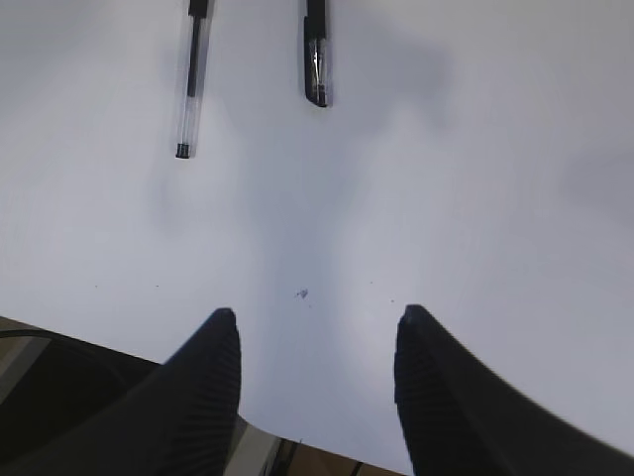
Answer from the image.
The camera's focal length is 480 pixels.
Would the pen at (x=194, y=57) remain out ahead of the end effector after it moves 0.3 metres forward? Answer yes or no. no
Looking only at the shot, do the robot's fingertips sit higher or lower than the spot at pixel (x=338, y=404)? higher
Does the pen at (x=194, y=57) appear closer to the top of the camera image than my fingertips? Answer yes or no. yes
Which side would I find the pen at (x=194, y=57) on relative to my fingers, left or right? left
